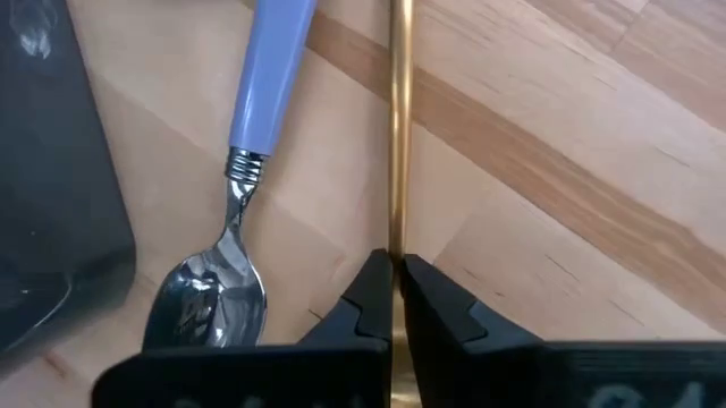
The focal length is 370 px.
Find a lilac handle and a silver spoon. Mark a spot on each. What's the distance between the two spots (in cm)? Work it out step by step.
Lilac handle: at (284, 16), depth ≈ 9.5 cm
Silver spoon: at (210, 304), depth ≈ 10.8 cm
Difference in the image plane ≈ 8.2 cm
Depth difference = 10.8 - 9.5 = 1.3 cm
Total distance = √(difference in the image plane² + depth difference²) = √(8.2² + 1.3²) = 8.3 cm
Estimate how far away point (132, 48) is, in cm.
11.1
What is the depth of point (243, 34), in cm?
10.7
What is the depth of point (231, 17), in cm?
10.7
